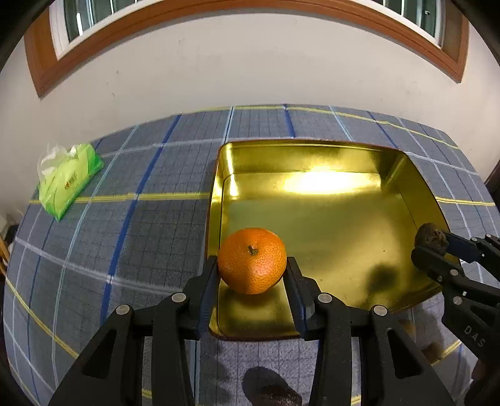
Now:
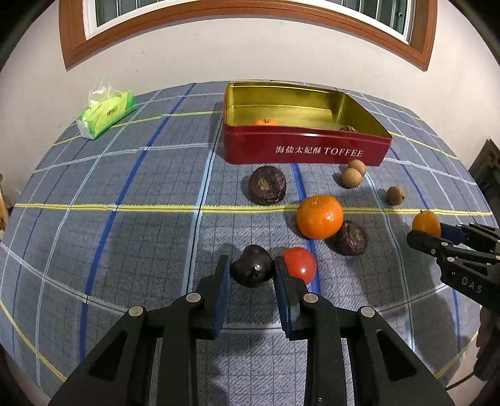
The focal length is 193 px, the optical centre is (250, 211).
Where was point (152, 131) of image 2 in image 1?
[114, 235]
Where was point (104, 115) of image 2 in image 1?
[62, 189]
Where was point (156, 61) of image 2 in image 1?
[134, 81]
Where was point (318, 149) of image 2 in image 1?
hidden
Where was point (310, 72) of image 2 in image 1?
[333, 86]
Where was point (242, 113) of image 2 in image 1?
[243, 203]
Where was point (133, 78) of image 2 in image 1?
[110, 105]
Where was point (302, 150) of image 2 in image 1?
hidden
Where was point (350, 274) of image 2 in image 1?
out of view
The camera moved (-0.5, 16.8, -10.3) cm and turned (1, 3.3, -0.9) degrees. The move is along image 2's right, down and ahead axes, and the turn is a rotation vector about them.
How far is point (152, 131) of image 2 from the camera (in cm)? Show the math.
Same point in image 1: (114, 235)
Lens distortion: too large to triangulate
Estimated depth ≈ 28.1 cm
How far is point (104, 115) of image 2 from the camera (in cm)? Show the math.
Same point in image 1: (62, 189)
Lens distortion: too large to triangulate
Estimated depth ≈ 28.0 cm
